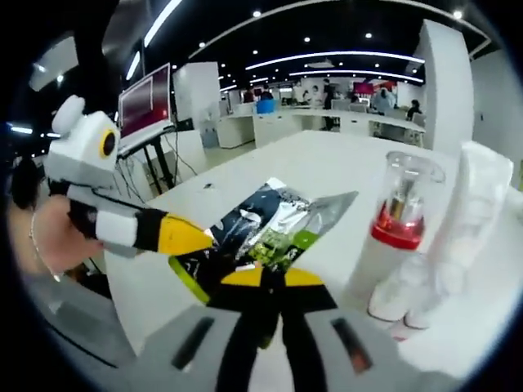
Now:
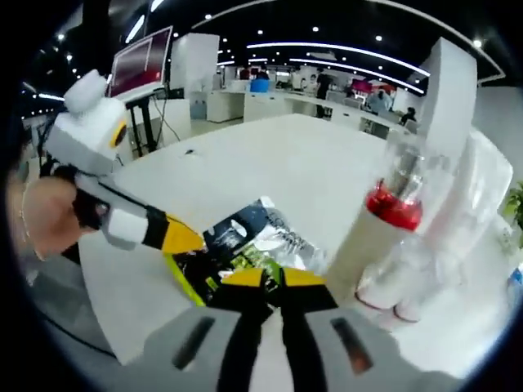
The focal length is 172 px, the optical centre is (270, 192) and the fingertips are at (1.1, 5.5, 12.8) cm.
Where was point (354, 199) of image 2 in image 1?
[368, 207]
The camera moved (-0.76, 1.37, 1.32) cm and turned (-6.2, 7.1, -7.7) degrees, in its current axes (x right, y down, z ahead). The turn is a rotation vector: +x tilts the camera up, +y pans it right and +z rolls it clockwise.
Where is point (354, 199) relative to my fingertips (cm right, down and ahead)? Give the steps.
Same point in image 1: (368, 207)
Lens distortion: too large to triangulate
Depth ≈ 29.6 cm
Right of the camera ≈ 15.8 cm
Down from the camera ≈ 1.4 cm
From the fingertips = (right, down, depth) − fingertips = (15.8, 1.4, 29.6) − (1.1, 5.5, 12.8) = (14.7, -4.1, 16.8) cm
Between the fingers? no
